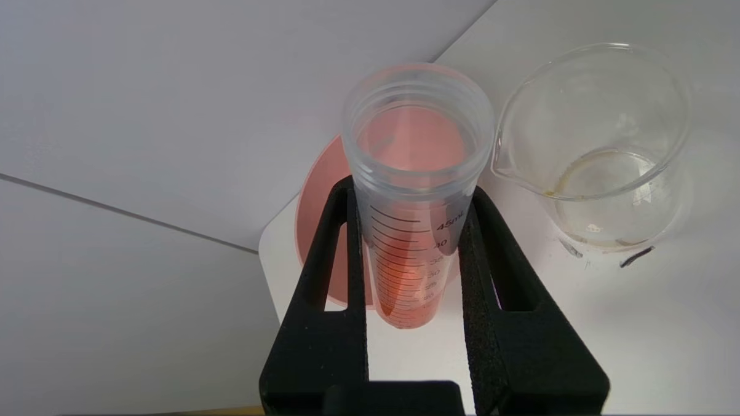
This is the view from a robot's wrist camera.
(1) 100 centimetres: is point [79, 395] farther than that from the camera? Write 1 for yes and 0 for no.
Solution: 0
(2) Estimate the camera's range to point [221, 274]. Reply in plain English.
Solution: I'd estimate 47.6 centimetres.
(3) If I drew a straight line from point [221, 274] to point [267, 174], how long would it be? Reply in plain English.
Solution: Best guess: 15.7 centimetres.
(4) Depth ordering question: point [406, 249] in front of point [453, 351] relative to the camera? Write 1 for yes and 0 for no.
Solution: 1
